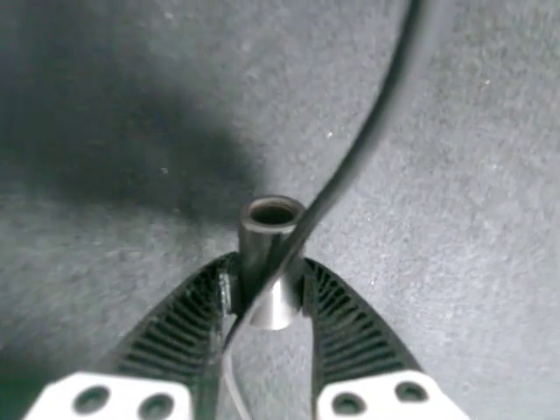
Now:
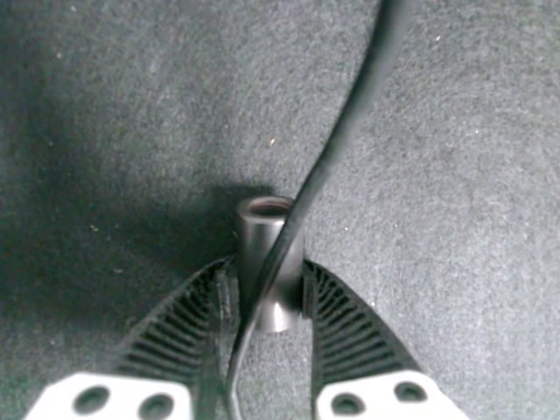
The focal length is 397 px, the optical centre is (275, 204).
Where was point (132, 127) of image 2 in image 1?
[219, 95]
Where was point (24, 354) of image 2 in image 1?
[81, 262]
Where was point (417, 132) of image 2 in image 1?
[445, 155]
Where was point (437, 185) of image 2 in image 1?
[448, 201]
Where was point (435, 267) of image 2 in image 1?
[428, 265]
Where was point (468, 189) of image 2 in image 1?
[471, 210]
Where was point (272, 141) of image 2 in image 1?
[329, 134]
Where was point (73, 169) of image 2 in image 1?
[161, 117]
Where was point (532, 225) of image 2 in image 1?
[511, 249]
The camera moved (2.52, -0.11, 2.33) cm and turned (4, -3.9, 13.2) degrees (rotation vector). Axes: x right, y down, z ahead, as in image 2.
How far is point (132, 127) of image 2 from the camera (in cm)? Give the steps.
In image 1: (219, 95)
Lens distortion: small
With the camera's turn undone = (219, 95) rotated by (-4, 3.9, -13.2) degrees = (227, 137)
Shift in x = 227 − 132 = 95 px
Pixels from centre = 227 − 275 = -48 px
Depth = (focal length × move right − pixels from centre × move ahead) / shift = (397 × 2.52 − (-48) × 2.33) / 95 = (1000.44 − (-111.84)) / 95 = 1112.28 / 95 = 11.7 cm
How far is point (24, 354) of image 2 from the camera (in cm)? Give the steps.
In image 1: (81, 262)
Lens distortion: small
With the camera's turn undone = (81, 262) rotated by (-4, 3.9, -13.2) degrees = (131, 328)
Shift in x = 131 − 24 = 107 px
Pixels from centre = 131 − 275 = -144 px
Depth = (focal length × move right − pixels from centre × move ahead) / shift = (397 × 2.52 − (-144) × 2.33) / 107 = (1000.44 − (-335.52)) / 107 = 1335.96 / 107 = 12.5 cm
